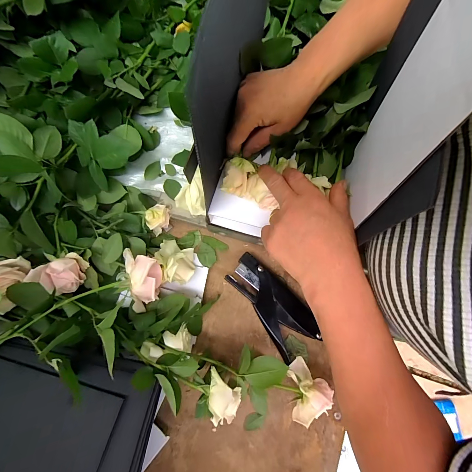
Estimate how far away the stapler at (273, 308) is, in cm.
33.6
